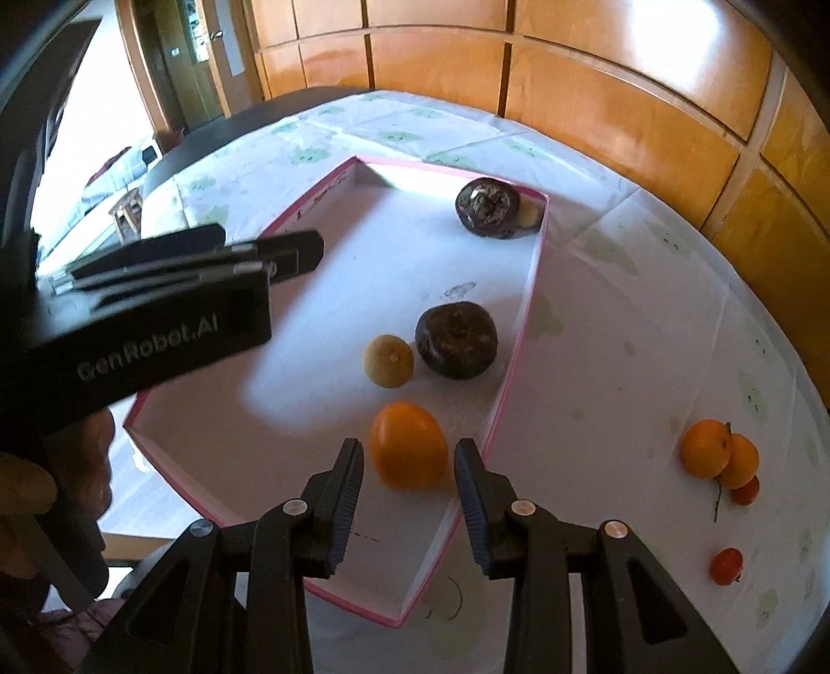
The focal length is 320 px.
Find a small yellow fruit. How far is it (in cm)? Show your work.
Position in the image: (389, 360)
Endpoints: (388, 334), (388, 388)
Size in the image = 388 - 334 = 54 px
Real size ≈ 2.7 cm
Distance = focal length × real size / size in the image = 320 × 2.7 / 54 = 16.0 cm
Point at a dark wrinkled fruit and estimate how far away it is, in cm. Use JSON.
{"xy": [457, 339], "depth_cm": 15.5}
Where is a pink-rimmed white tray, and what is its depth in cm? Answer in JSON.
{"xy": [467, 397], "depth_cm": 16.9}
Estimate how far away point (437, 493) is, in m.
0.14
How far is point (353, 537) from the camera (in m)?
0.14
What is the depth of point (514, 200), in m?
0.20
